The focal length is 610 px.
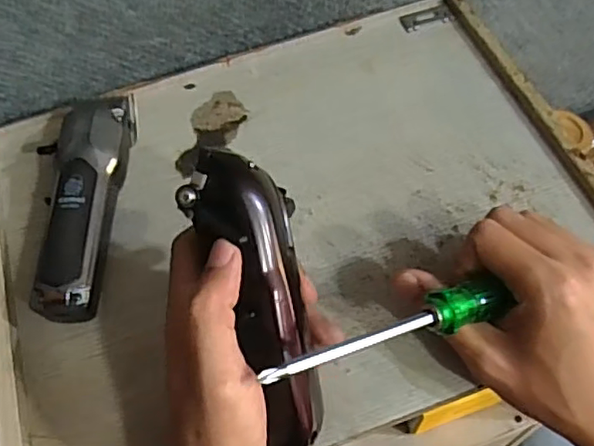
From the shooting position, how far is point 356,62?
1.568 feet

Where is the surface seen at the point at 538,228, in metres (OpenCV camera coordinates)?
(0.134, 0.003, 0.337)

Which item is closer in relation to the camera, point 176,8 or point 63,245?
point 63,245

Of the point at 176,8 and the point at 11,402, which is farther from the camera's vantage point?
the point at 176,8

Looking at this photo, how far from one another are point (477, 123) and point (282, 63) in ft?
0.52

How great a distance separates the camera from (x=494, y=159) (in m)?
0.42

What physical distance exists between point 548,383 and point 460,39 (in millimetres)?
284

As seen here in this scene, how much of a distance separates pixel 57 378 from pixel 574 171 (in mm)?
358

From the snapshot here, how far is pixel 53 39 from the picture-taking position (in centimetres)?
45.9

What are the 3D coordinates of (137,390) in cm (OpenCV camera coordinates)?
(-9.5, 10.0, 36.3)

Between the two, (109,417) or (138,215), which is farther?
(138,215)

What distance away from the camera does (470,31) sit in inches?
18.94

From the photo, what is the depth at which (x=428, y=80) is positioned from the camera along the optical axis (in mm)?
461

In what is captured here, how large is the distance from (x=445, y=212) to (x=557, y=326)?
12.3cm

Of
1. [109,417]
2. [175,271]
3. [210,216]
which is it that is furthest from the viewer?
[109,417]

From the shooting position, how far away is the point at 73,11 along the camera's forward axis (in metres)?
0.45

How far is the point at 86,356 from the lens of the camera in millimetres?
377

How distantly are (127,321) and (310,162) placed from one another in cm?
16.5

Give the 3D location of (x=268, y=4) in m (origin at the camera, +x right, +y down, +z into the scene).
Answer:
(-0.023, -0.181, 0.505)

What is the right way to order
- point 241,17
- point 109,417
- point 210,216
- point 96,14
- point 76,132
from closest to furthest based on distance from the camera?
1. point 210,216
2. point 109,417
3. point 76,132
4. point 96,14
5. point 241,17

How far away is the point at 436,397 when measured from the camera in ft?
1.14

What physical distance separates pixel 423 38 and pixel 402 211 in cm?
16.1

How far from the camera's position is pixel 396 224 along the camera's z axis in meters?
0.40
